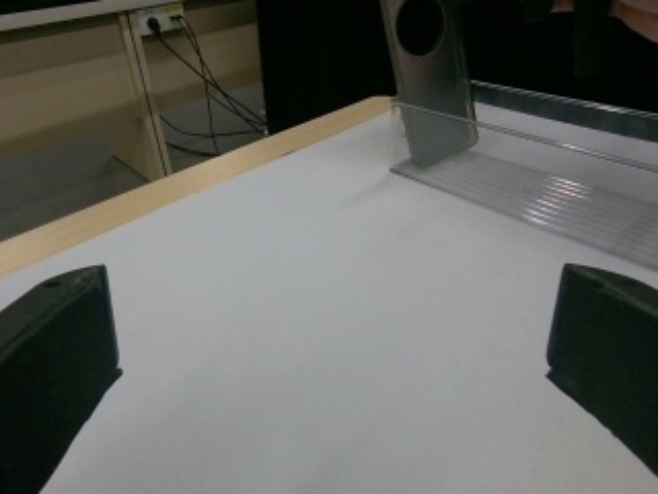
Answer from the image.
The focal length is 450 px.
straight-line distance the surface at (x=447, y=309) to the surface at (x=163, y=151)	1654 millimetres.
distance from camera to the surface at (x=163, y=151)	1727 millimetres.
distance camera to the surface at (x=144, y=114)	1606 millimetres.
